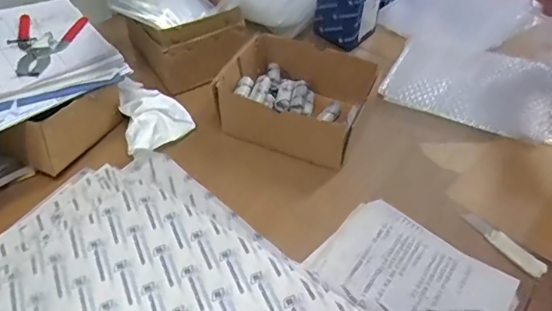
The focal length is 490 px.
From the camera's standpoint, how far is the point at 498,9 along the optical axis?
1.04 m

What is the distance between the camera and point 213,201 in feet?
2.10

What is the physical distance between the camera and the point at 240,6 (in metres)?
0.80

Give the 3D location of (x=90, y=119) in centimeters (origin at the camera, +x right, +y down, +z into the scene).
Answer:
(-25.7, -5.0, 67.5)

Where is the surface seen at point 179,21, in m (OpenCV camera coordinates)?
(-0.151, -0.210, 0.763)

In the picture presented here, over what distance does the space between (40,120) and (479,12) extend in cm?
95.2

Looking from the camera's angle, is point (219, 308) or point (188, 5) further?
point (188, 5)

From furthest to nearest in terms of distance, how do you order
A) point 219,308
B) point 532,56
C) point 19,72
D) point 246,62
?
point 532,56 > point 246,62 > point 19,72 > point 219,308

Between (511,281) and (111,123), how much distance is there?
57.3 cm

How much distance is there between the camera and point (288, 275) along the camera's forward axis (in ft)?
1.79

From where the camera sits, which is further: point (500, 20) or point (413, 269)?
point (500, 20)

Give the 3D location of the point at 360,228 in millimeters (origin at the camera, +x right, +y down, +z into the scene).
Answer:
(109, 94, 626)

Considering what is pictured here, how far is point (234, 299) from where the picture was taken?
523mm

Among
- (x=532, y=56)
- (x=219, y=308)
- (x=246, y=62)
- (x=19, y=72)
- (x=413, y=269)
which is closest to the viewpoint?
(x=219, y=308)

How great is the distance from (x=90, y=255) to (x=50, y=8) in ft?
1.43

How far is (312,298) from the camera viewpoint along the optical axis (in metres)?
0.53

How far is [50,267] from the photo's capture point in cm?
54.7

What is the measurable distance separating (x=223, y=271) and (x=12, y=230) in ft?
0.90

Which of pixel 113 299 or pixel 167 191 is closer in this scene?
pixel 113 299

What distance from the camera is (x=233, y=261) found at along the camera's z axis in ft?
1.82

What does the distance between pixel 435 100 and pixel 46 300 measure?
0.61m

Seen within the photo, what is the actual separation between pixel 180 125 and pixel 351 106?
27.4 centimetres

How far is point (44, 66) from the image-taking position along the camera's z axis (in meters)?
0.66
